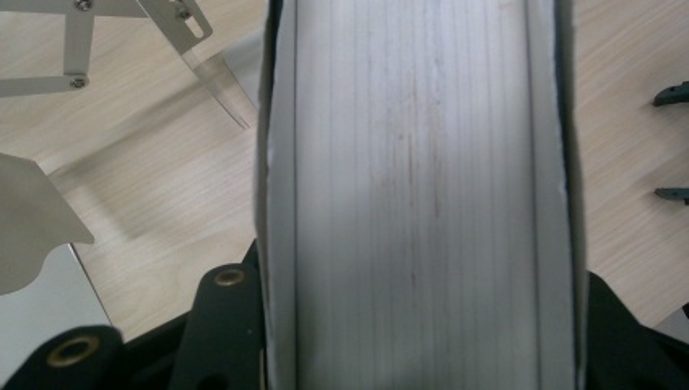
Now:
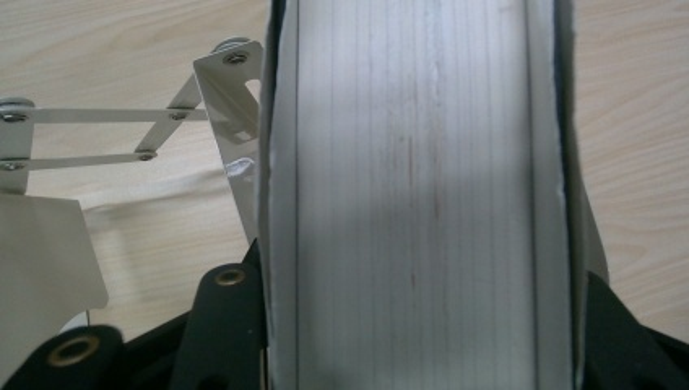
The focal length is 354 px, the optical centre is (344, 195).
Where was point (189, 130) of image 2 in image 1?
[120, 74]
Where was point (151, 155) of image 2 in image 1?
[83, 79]
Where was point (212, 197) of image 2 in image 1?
[162, 126]
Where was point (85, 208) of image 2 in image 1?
[46, 175]
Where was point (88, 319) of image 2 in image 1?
[85, 273]
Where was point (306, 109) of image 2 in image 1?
moved
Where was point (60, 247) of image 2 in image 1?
[28, 193]
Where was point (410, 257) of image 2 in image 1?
moved
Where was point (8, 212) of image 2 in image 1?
out of view
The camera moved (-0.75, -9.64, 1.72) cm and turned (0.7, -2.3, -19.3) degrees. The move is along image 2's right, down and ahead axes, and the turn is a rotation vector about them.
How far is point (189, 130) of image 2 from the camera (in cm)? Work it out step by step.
Same point in image 1: (120, 74)
Lens distortion: small
With the camera's turn undone = (120, 74) rotated by (-0.7, 2.3, 19.3) degrees = (190, 18)
Parallax in y = 18 − 130 = -112 px
Pixels from centre = 18 − 195 = -177 px
Depth = (focal length × move down − pixels from centre × move ahead) ÷ parallax = (354 × (-9.64) − (-177) × 1.72) ÷ (-112) = (-3412.56 − (-304.44)) ÷ (-112) = -3108.12 ÷ (-112) = 27.8 cm
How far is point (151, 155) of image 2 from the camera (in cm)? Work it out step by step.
Same point in image 1: (83, 79)
Lens distortion: small
With the camera's turn undone = (83, 79) rotated by (-0.7, 2.3, 19.3) degrees = (155, 12)
Parallax in y = 12 − 155 = -143 px
Pixels from centre = 12 − 195 = -183 px
Depth = (focal length × move down − pixels from centre × move ahead) ÷ parallax = (354 × (-9.64) − (-183) × 1.72) ÷ (-143) = (-3412.56 − (-314.76)) ÷ (-143) = -3097.8 ÷ (-143) = 21.7 cm
